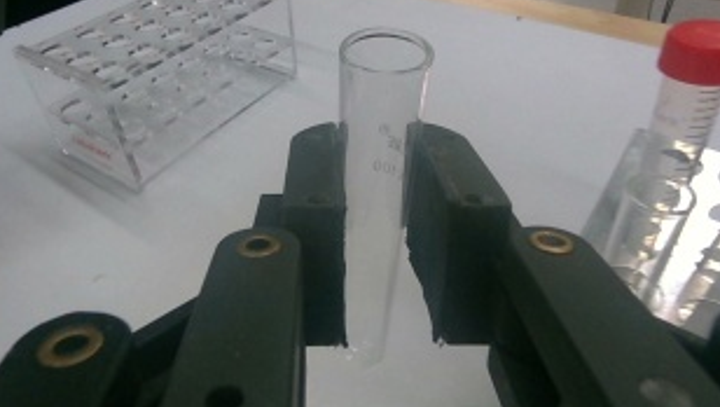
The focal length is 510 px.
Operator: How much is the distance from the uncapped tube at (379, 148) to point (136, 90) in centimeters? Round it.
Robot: 22
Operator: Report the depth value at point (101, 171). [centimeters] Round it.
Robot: 30
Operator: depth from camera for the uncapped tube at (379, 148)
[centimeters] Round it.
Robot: 9
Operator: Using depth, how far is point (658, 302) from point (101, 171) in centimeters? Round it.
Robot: 29
